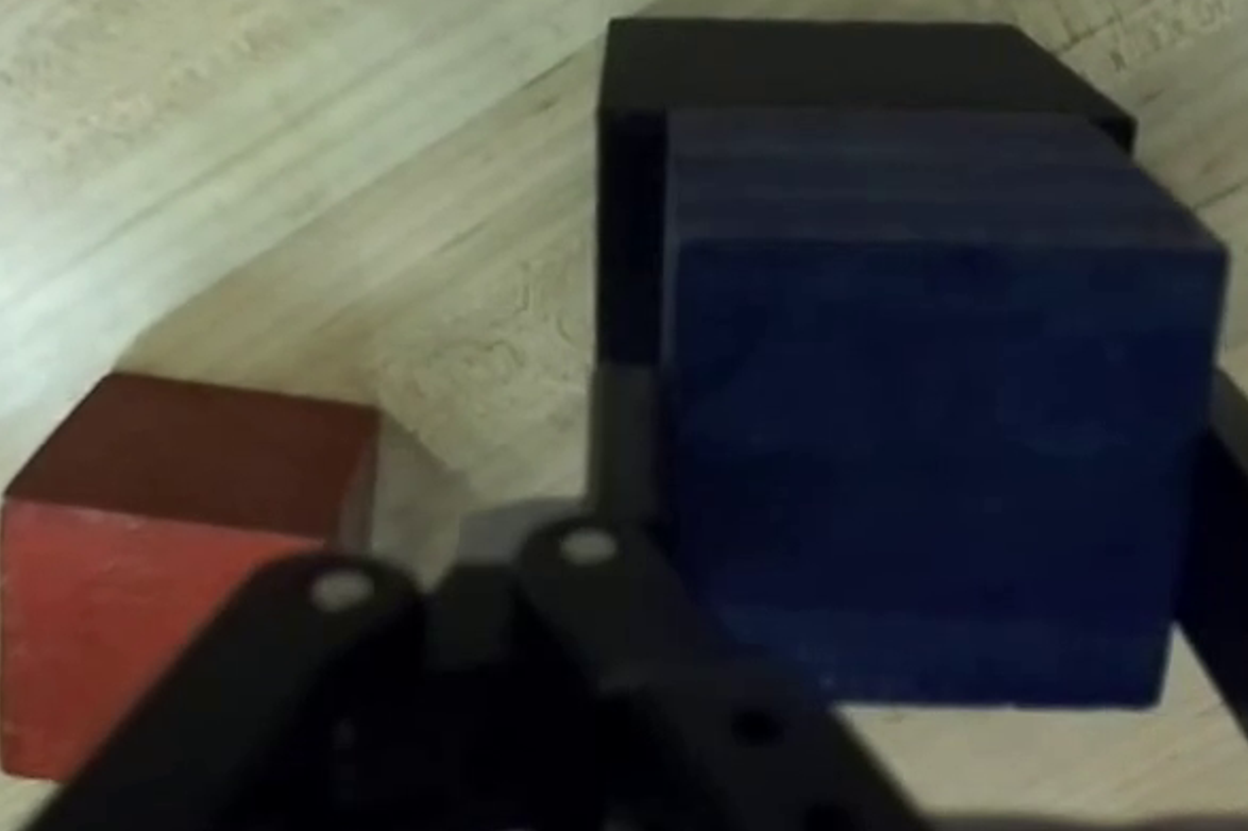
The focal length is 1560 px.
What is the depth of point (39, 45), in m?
0.262
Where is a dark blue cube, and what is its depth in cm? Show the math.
Pixel: (945, 279)
Edges: (663, 403), (1207, 412)
Span in the image = √((1207 − 663)² + (412 − 403)²) = 544 px
Physical span ≈ 5.2 cm
Distance from the camera = focal length × physical span / span in the image = 1560 × 5.2 / 544 = 14.9 cm
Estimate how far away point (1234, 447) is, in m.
0.150
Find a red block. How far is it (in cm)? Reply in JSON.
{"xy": [190, 481], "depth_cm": 24.6}
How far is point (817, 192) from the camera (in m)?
0.161
